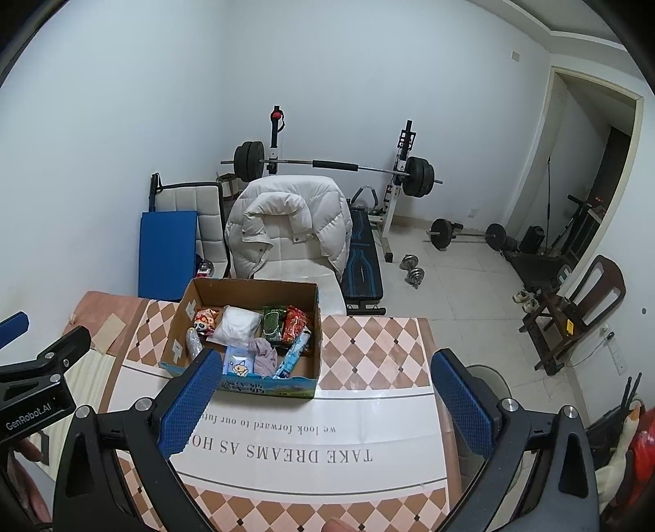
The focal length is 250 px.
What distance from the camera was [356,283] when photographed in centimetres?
157.2

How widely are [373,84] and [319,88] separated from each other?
40.7cm

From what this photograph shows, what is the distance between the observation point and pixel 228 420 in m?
0.432

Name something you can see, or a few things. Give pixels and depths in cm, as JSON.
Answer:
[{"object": "box", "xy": [305, 382], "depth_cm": 42.8}, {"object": "white bag", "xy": [237, 327], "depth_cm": 53.4}]

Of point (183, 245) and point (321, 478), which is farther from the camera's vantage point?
point (183, 245)

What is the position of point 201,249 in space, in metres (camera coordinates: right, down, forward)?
(-0.616, -0.139, 1.131)

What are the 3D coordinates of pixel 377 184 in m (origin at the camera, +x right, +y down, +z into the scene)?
(0.436, -0.793, 2.029)

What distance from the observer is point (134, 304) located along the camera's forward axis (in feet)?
1.964

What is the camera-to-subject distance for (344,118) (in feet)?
5.436

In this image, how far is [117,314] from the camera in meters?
0.563

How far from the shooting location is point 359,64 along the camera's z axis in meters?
1.351

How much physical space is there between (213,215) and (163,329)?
0.640m

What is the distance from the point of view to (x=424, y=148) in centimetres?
181.0

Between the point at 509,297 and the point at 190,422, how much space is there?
2363 mm

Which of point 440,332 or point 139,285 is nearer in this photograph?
point 139,285

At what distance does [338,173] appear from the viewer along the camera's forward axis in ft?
6.437

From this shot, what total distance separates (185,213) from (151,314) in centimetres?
56.4
